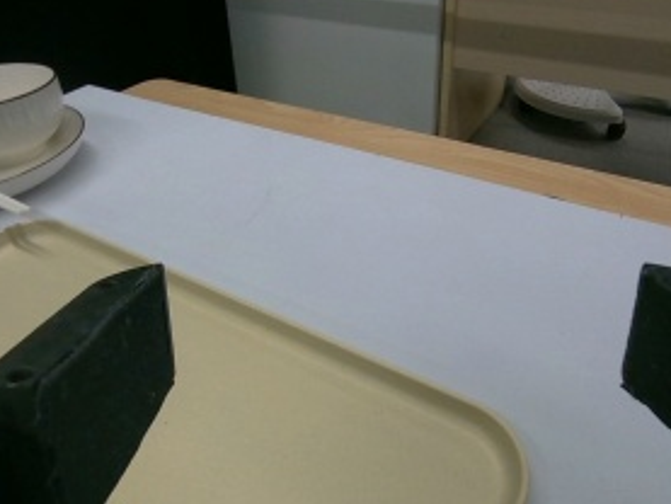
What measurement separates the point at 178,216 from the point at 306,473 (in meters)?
0.24

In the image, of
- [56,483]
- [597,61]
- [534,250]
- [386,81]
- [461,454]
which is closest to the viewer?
[56,483]

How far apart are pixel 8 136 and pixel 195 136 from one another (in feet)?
0.50

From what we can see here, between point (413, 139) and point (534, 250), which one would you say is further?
point (413, 139)

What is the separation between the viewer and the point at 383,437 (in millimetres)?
240

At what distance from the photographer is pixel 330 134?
0.52 metres

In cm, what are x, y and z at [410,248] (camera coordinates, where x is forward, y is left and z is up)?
(35.2, -5.1, 0.2)

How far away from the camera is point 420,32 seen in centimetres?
139.9

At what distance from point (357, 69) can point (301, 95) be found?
0.23 metres

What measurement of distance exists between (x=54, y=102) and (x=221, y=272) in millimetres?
240

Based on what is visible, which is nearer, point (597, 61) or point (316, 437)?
point (316, 437)

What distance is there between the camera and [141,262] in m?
0.34

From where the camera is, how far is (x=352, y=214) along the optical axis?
389 millimetres

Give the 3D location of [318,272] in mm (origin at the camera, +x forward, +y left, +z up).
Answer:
(338, 10, -13)

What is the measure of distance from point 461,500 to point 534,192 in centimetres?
27.7

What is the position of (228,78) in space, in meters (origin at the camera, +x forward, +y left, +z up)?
(1.643, 0.328, 0.537)

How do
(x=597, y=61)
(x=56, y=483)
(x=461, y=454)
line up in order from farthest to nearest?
(x=597, y=61)
(x=461, y=454)
(x=56, y=483)

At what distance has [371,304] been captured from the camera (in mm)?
313

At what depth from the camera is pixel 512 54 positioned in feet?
4.38

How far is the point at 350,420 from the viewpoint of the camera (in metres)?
0.25

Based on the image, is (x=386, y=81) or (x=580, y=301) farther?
(x=386, y=81)

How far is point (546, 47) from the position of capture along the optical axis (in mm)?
1283

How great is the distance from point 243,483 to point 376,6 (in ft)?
4.65
